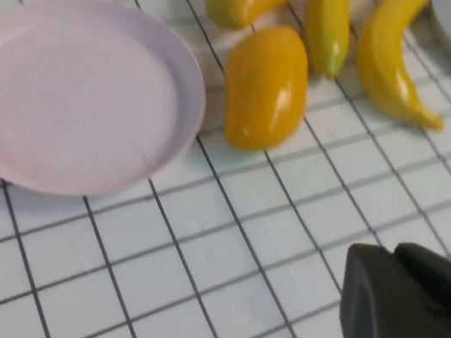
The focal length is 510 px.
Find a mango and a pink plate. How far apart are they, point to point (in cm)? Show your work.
Mango: at (266, 66), depth ≈ 37.3 cm
Pink plate: at (75, 96), depth ≈ 38.9 cm
Gap across the image ≈ 14.3 cm
Depth gap = 38.9 - 37.3 = 1.6 cm
Distance = sqrt(gap across the image^2 + depth gap^2) = sqrt(14.3^2 + 1.6^2) = 14.4 cm
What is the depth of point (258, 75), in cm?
37.3
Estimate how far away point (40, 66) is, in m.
0.396
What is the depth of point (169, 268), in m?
0.345
